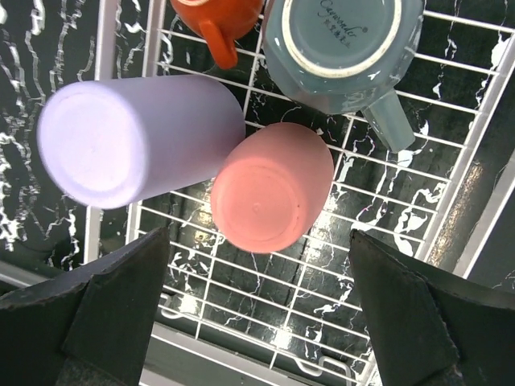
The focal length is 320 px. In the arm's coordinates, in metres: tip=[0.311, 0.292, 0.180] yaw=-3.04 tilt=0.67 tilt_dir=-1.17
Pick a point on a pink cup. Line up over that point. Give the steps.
Pink cup: pixel (269, 189)
Spot straight below the gripper: (263, 227)
Gap right in the image: about 0.003 m
Gap up in the image: about 0.020 m
Image right, in the arm's axes = (cos(yaw), sin(yaw)) = (cos(-3.04), sin(-3.04)) = (-0.995, -0.101)
Image up, in the arm's axes = (-sin(yaw), cos(yaw)) = (0.101, -0.995)
Move = gap right * image right + gap up * image up = 0.003 * (-0.995, -0.101) + 0.020 * (0.101, -0.995) = (-0.001, -0.020) m
New position = tip + move = (0.311, 0.292) + (-0.001, -0.020) = (0.310, 0.272) m
Distance to move = sqrt((-0.001)^2 + (-0.020)^2) = 0.02002 m
Already lined up (within 0.02 m)? 0.02002 >= 0.02, so no
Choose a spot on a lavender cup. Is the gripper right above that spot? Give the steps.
Lavender cup: pixel (138, 137)
Spot straight below the gripper: (263, 227)
Gap right in the image: about -0.051 m
Gap up in the image: about 0.047 m
Image right, in the arm's axes = (cos(yaw), sin(yaw)) = (cos(-3.04), sin(-3.04)) = (-0.995, -0.101)
Image up, in the arm's axes = (-sin(yaw), cos(yaw)) = (0.101, -0.995)
Move = gap right * image right + gap up * image up = -0.051 * (-0.995, -0.101) + 0.047 * (0.101, -0.995) = (0.055, -0.042) m
New position = tip + move = (0.311, 0.292) + (0.055, -0.042) = (0.366, 0.250) m
Distance to move = sqrt(0.055^2 + (-0.042)^2) = 0.069 m
Lined up (within 0.02 m)? 0.069 >= 0.02, so no
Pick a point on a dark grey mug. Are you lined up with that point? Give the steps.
Dark grey mug: pixel (342, 48)
Spot straight below the gripper: (263, 227)
Gap right in the image: about 0.036 m
Gap up in the image: about 0.083 m
Image right, in the arm's axes = (cos(yaw), sin(yaw)) = (cos(-3.04), sin(-3.04)) = (-0.995, -0.101)
Image up, in the arm's axes = (-sin(yaw), cos(yaw)) = (0.101, -0.995)
Move = gap right * image right + gap up * image up = 0.036 * (-0.995, -0.101) + 0.083 * (0.101, -0.995) = (-0.027, -0.086) m
New position = tip + move = (0.311, 0.292) + (-0.027, -0.086) = (0.284, 0.206) m
Distance to move = sqrt((-0.027)^2 + (-0.086)^2) = 0.090 m
Lined up (within 0.02 m)? 0.090 >= 0.02, so no
